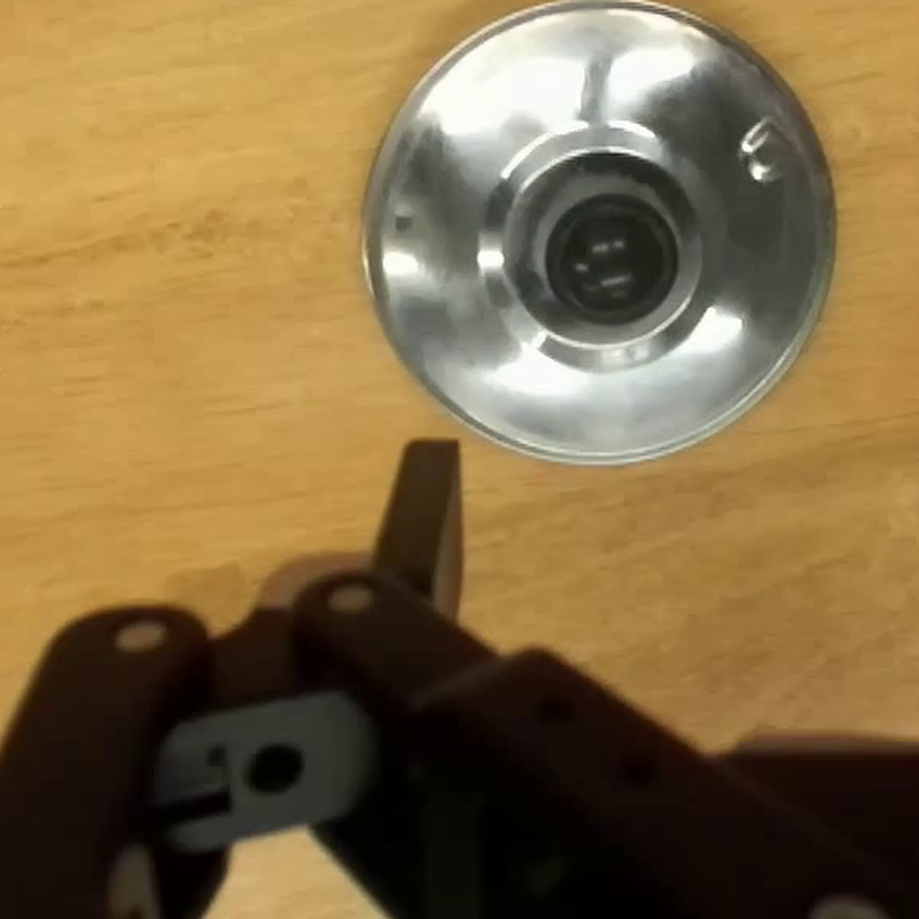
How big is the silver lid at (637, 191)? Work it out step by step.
Real size ≈ 9.2 cm
Endpoints: (434, 395), (764, 65)
Size in the image = sqrt((764 - 434)^2 + (395 - 65)^2) = 467 px
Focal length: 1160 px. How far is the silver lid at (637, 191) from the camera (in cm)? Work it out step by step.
Depth = focal length * real size / size in the image = 1160 * 9.2 / 467 = 22.9 cm
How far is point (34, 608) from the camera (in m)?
0.26
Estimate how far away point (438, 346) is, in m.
0.23
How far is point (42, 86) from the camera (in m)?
0.23
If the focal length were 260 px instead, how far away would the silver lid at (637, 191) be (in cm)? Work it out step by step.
Depth = focal length * real size / size in the image = 260 * 9.2 / 467 = 5.1 cm
